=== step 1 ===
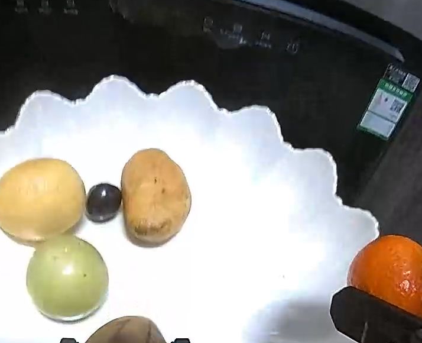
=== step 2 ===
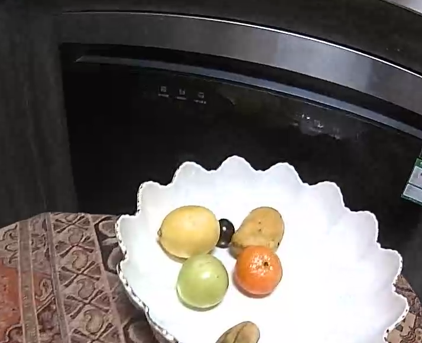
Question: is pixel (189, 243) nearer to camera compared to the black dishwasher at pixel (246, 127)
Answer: Yes

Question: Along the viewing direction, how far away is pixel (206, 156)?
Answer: 55.3 cm

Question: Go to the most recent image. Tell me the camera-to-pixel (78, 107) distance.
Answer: 56.1 cm

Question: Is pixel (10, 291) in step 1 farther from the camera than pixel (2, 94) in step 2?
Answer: No

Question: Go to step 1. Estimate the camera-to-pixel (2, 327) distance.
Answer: 16.4 cm

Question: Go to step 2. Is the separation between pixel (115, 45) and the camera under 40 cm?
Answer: No

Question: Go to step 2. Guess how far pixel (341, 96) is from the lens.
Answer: 46.0 cm

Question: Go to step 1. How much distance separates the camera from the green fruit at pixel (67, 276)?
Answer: 17.4 cm

